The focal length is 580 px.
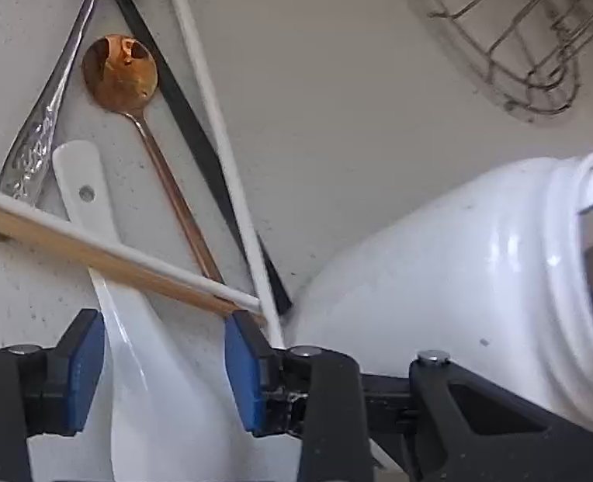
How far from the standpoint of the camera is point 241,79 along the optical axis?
0.804 ft

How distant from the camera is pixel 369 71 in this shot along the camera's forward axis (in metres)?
0.284

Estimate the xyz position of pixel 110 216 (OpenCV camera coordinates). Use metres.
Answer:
(-0.065, -0.008, 0.198)

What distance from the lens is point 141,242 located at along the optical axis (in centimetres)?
20.3

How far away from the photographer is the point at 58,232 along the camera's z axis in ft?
0.592

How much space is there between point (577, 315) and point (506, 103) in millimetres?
246

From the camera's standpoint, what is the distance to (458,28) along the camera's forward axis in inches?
12.76

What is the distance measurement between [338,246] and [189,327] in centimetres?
7.3

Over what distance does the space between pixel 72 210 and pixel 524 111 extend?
0.907 feet

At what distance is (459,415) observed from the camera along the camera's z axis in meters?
0.084

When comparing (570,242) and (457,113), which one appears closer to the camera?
(570,242)

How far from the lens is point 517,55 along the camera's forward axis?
356 millimetres

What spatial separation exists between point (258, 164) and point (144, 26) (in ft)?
0.244

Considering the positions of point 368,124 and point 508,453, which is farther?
point 368,124

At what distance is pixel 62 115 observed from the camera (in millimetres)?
201

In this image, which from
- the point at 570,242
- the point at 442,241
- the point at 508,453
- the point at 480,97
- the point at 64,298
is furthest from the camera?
the point at 480,97

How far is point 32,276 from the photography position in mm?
181

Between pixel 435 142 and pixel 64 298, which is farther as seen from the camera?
pixel 435 142

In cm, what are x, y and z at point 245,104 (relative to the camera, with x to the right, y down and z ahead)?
(-2.1, -5.8, 24.2)

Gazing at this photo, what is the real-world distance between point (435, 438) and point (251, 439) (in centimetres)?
13.2

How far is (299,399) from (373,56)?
0.223 metres

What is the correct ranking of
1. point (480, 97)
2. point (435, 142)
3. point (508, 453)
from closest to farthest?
1. point (508, 453)
2. point (435, 142)
3. point (480, 97)

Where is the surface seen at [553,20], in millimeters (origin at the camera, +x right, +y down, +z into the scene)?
(208, -160, 398)
